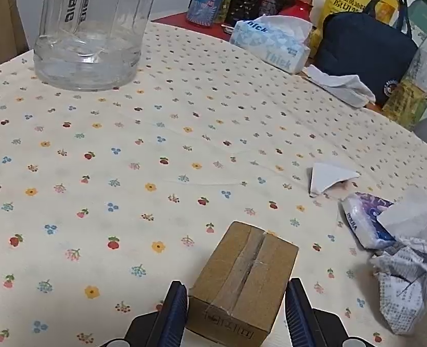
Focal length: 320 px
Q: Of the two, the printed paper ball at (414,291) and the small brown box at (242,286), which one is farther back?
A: The printed paper ball
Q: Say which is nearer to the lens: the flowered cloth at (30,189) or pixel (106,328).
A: Pixel (106,328)
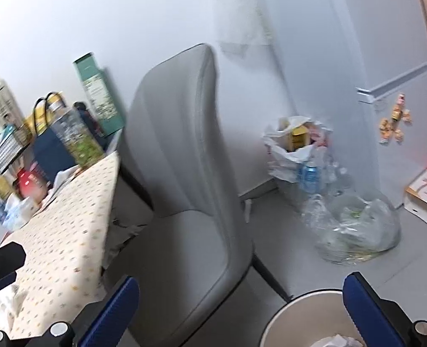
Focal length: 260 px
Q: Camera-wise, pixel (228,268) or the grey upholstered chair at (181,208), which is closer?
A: Pixel (228,268)
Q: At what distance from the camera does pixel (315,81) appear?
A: Around 885mm
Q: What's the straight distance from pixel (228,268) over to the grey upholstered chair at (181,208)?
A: Around 326mm
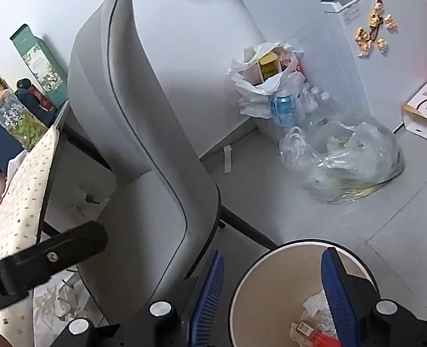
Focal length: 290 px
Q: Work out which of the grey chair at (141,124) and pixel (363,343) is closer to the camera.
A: Pixel (363,343)
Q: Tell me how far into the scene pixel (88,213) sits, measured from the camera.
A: Around 1304mm
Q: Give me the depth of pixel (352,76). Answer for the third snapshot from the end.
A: Around 613mm
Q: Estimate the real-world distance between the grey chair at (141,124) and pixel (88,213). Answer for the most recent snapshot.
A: Around 1026mm
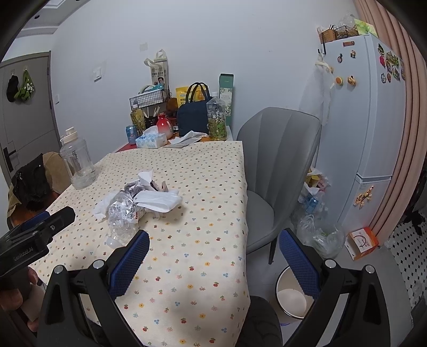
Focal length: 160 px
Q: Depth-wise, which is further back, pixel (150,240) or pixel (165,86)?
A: Pixel (165,86)
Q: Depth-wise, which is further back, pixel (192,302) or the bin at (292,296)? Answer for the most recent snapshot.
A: The bin at (292,296)
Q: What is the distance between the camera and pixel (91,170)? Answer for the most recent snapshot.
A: Around 499mm
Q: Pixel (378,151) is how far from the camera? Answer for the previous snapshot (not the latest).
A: Around 671mm
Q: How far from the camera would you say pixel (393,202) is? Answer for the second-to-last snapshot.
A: Around 752mm
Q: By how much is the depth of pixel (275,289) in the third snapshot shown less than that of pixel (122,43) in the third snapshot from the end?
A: 452mm
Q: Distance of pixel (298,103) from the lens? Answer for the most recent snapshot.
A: Around 974mm
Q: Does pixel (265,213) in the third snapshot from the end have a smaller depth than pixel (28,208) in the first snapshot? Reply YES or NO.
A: NO
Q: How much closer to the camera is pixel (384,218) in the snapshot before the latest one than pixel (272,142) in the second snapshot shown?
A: 369mm
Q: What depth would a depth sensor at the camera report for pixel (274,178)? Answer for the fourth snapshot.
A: Around 747mm
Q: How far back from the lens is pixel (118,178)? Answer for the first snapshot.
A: Around 207mm
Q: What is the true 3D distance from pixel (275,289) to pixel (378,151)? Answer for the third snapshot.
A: Around 466mm
